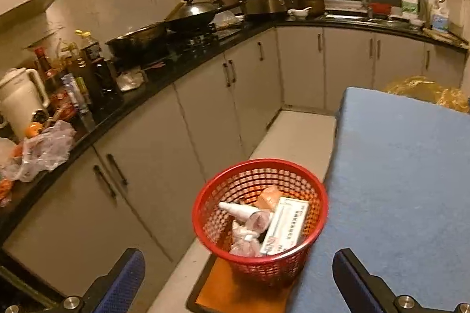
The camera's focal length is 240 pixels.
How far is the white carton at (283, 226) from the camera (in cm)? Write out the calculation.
True span ≈ 5.6 cm
Edges: (269, 222), (302, 233)
Span in pixels = √((302 - 269)² + (233 - 222)²) = 35 px
Distance from the camera = focal length · true span / span in pixels = 240 · 5.6 / 35 = 38.4 cm
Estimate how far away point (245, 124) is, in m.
1.44
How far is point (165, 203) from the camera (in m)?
0.94
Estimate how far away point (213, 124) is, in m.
1.12
